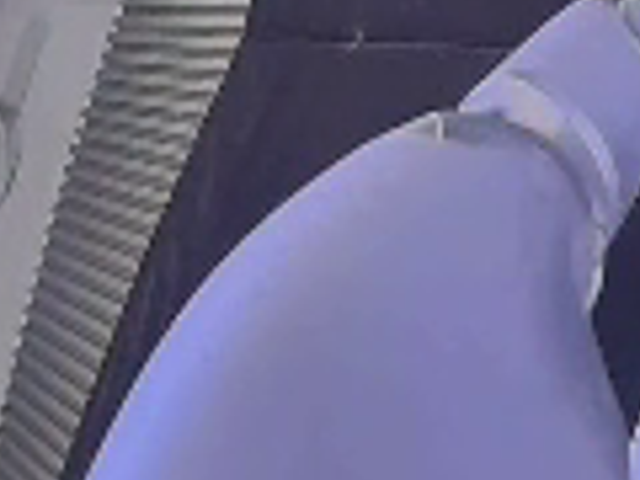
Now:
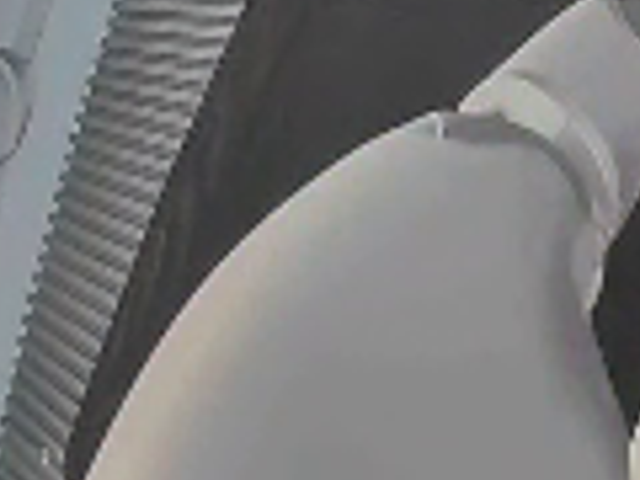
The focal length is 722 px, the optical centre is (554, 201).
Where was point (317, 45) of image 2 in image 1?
[302, 102]
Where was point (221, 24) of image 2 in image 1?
[209, 76]
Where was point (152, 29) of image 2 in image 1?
[140, 82]
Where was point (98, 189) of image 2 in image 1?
[86, 242]
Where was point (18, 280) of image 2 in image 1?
[6, 329]
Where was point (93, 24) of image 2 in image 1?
[82, 75]
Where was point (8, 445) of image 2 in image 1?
out of view
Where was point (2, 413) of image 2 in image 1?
out of view
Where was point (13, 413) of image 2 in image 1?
out of view
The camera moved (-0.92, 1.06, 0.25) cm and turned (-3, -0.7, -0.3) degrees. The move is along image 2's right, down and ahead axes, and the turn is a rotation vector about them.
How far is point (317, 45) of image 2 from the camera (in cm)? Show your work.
In image 1: (302, 102)
Lens distortion: too large to triangulate
Depth by eye ≈ 102.2 cm
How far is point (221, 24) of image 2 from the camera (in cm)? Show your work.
In image 1: (209, 76)
Lens distortion: too large to triangulate
Depth by eye ≈ 118.5 cm
